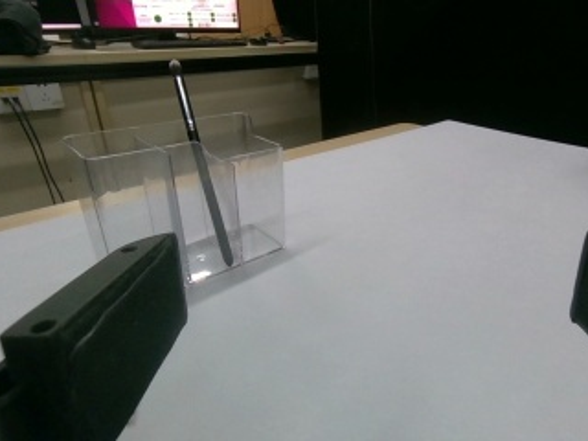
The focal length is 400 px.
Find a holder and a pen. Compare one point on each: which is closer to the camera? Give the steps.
Holder: at (138, 190), depth ≈ 23.2 cm
Pen: at (212, 203), depth ≈ 26.6 cm
Depths: 23.2 < 26.6
Closer to the camera: holder
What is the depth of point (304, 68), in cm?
194.4
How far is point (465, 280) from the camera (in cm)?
30.2
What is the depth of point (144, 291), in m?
0.072
